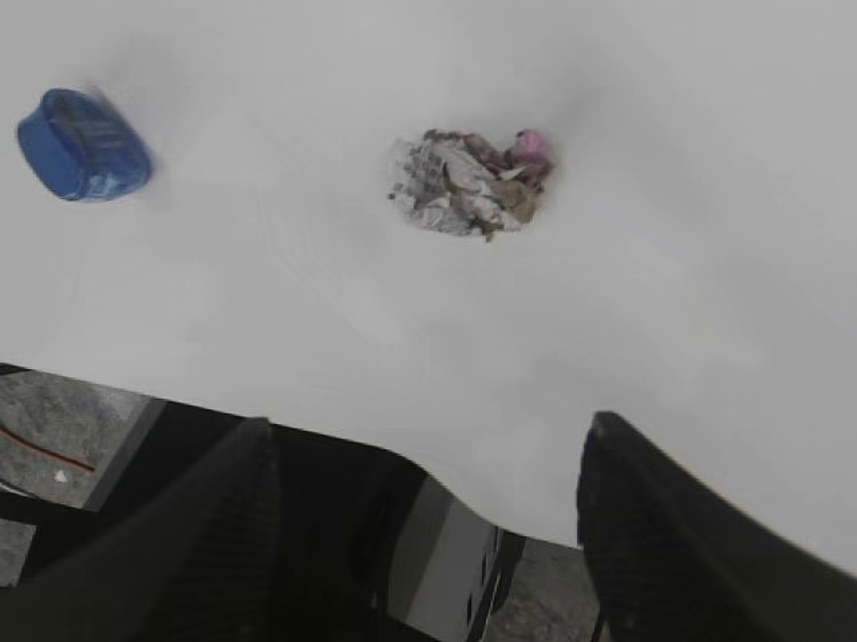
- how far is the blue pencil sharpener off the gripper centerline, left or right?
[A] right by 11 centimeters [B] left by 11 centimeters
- [B] left by 11 centimeters
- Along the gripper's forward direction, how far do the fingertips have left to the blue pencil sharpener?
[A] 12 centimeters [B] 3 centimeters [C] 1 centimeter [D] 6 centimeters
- [A] 12 centimeters
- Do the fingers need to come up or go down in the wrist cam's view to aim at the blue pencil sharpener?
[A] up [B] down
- [A] up
